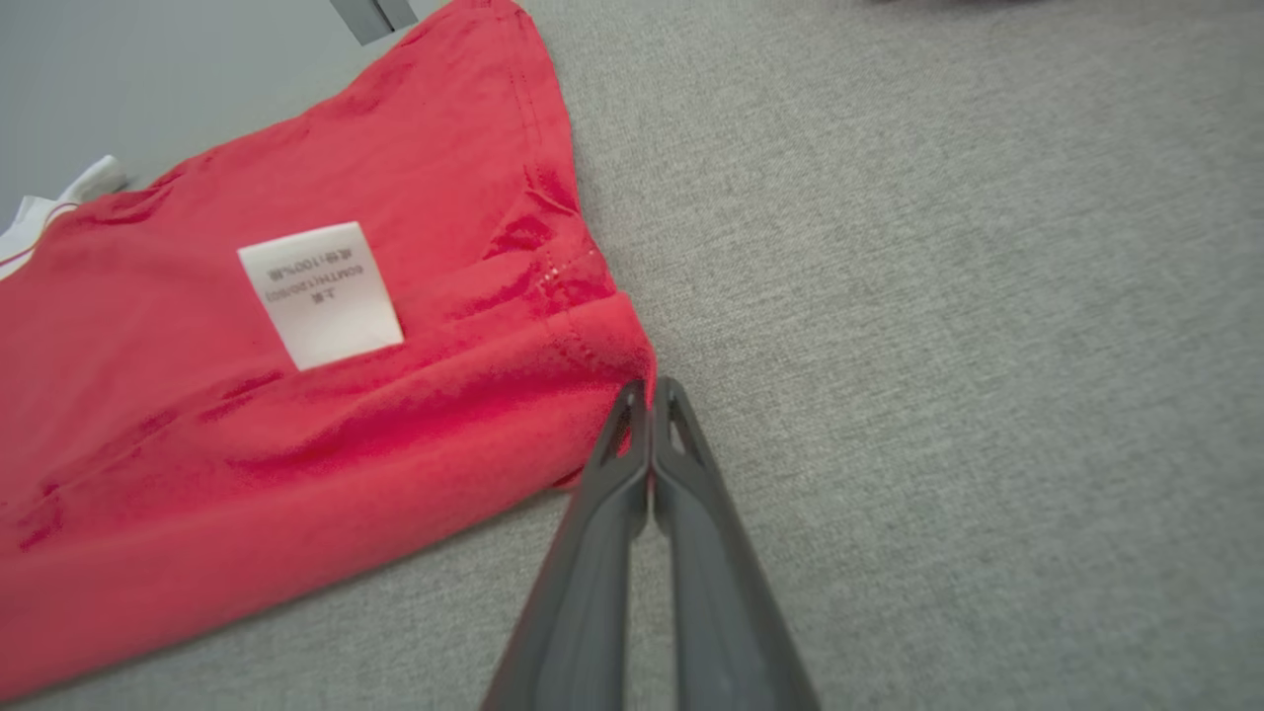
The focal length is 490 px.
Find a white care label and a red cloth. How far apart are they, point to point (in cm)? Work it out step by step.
White care label: at (313, 273), depth ~ 11.9 cm
Red cloth: at (221, 477), depth ~ 13.1 cm
Difference across the image ~ 6.4 cm
Depth difference = 13.1 - 11.9 = 1.2 cm
Total distance = sqrt(difference across the image**2 + depth difference**2) = sqrt(6.4**2 + 1.2**2) = 6.5 cm
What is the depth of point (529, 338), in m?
0.12
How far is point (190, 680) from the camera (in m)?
0.12
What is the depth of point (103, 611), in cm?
11.8
